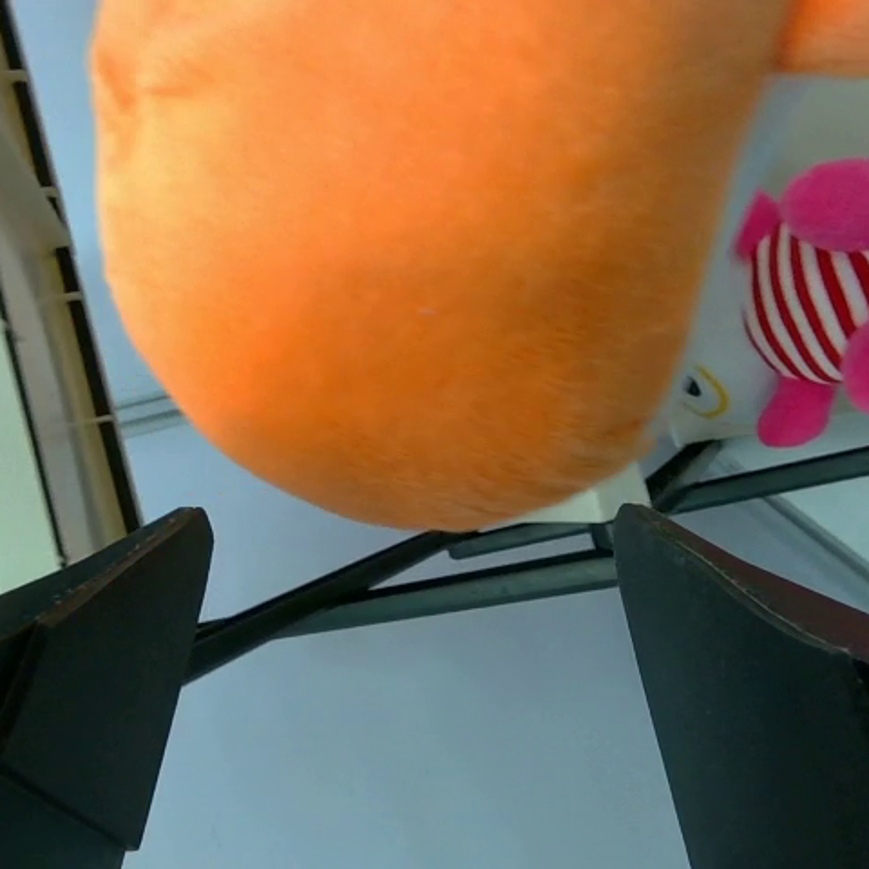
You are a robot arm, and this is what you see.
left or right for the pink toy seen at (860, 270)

Looks like right.

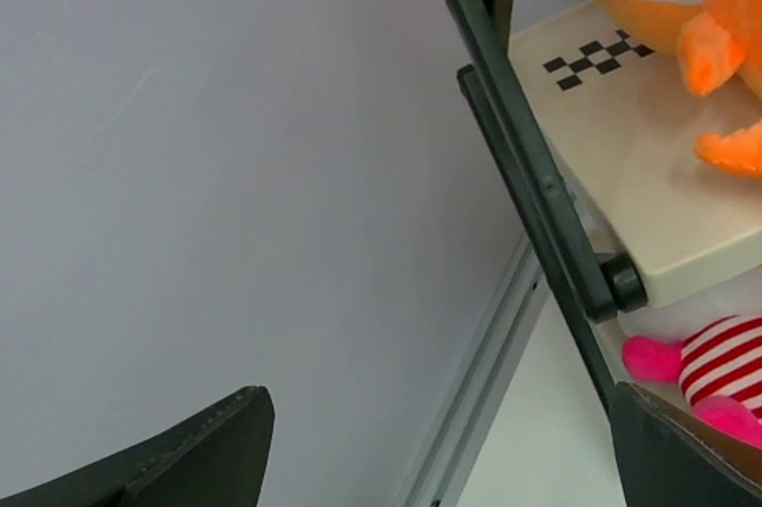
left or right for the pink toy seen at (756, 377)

Looks like right.

